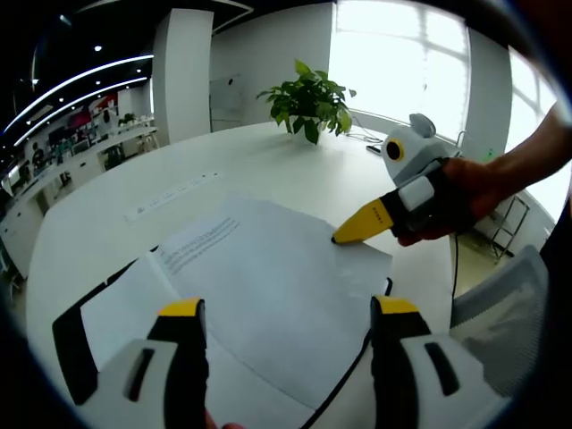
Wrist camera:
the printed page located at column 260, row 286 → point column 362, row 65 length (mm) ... 2477
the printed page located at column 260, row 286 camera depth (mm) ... 211
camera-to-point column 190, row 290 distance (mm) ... 194
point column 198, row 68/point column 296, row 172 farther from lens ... point column 198, row 68
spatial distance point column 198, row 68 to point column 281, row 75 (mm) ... 1225
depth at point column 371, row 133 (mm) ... 1326
